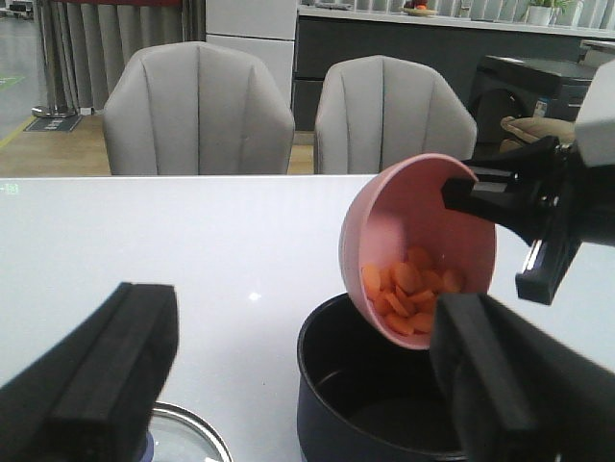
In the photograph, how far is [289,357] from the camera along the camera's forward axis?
460 mm

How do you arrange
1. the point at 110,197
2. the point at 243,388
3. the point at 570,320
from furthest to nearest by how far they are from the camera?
the point at 110,197
the point at 570,320
the point at 243,388

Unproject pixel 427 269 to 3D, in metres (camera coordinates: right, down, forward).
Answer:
(0.092, 0.047, 0.365)

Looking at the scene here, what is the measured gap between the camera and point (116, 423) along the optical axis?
6.4 cm

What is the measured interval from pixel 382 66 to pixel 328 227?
0.805m

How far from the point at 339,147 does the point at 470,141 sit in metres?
0.361

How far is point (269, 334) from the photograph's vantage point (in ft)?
1.602

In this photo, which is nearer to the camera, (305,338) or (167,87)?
(305,338)

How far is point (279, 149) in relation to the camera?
124.1 cm

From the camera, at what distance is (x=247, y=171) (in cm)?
129.2

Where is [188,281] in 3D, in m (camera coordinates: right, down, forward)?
(-0.143, 0.086, 0.566)

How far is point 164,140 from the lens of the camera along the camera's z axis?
1.240 meters

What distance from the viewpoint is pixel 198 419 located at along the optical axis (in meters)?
0.383

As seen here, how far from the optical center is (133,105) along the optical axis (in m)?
1.158

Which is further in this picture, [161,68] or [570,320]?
[161,68]

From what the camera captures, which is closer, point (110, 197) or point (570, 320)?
point (570, 320)

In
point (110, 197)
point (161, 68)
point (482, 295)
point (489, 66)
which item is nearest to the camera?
point (482, 295)

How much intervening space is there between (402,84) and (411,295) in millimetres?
1107

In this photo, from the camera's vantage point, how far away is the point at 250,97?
125.1cm

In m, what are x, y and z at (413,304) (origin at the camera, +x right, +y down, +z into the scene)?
(0.077, 0.069, 0.346)

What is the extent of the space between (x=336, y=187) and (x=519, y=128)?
45.58 inches

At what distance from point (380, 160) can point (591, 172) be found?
3.691 ft

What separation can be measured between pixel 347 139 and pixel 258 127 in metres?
0.252
